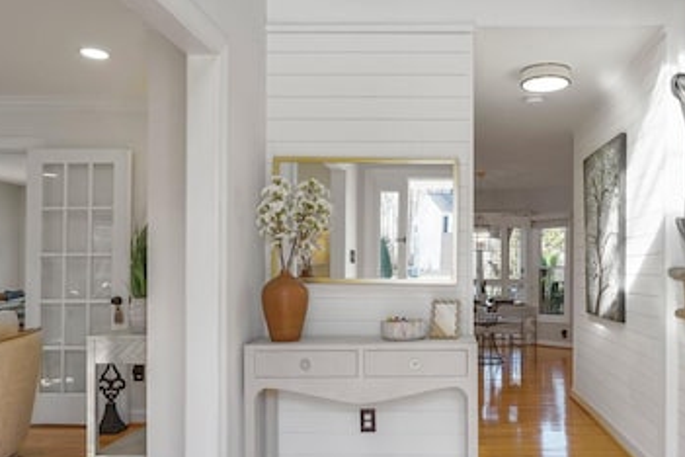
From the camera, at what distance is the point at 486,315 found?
7049 millimetres

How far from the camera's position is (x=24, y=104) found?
520 centimetres

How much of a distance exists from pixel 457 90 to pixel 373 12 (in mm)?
613

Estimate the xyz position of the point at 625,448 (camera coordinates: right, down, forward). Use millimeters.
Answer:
(1827, 1425, 3435)

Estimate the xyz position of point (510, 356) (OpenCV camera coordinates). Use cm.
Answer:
(221, 168, 731)

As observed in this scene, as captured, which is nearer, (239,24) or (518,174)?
(239,24)

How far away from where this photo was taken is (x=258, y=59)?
10.5 ft

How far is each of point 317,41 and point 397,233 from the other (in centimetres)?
111

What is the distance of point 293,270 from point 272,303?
8.7 inches

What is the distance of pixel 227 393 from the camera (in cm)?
272

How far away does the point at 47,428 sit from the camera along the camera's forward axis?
15.9 feet

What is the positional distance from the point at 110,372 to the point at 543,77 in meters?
3.73

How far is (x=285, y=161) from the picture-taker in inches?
127

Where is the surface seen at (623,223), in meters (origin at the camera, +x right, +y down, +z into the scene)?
(1.85, -0.04, 3.57)

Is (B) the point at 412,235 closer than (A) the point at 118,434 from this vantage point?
Yes

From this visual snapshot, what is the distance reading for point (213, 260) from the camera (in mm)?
2700

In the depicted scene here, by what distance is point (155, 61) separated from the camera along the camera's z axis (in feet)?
10.9

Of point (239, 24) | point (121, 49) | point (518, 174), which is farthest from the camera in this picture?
point (518, 174)

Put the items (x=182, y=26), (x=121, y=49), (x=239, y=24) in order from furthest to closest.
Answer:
(x=121, y=49), (x=239, y=24), (x=182, y=26)

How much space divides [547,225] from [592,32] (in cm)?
608

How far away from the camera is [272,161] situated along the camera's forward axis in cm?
324

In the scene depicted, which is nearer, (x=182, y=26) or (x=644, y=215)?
(x=182, y=26)

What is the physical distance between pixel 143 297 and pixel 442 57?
231cm
